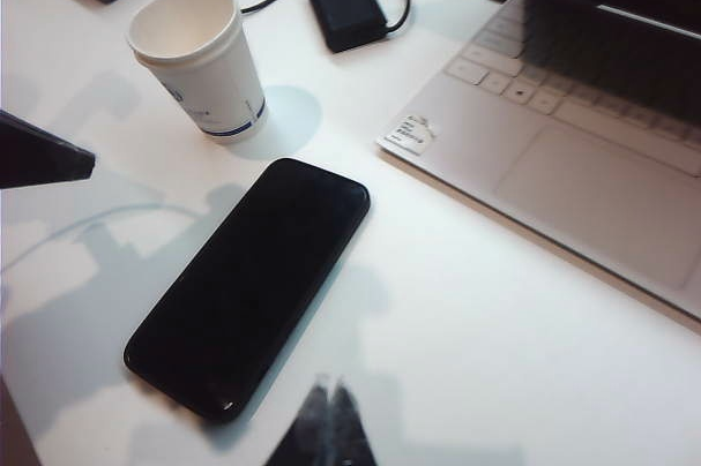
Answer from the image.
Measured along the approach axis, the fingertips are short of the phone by 17.1 cm.
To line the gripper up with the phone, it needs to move 7.0 cm left.
